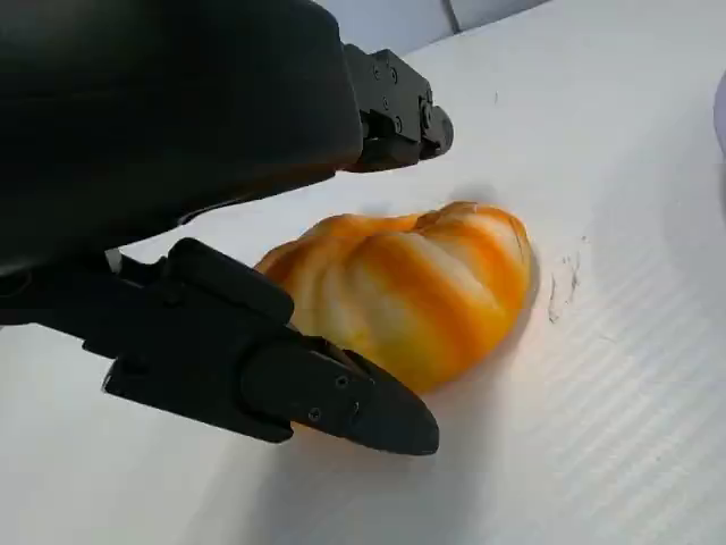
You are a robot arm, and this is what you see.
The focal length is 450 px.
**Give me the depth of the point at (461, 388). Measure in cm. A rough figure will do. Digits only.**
13

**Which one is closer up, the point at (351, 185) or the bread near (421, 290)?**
bread near (421, 290)

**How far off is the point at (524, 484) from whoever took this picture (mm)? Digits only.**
106

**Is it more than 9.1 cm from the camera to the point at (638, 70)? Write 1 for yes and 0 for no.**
1

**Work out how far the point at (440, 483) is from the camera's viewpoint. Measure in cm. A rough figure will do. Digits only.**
12

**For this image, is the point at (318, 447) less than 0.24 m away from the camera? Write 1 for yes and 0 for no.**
1

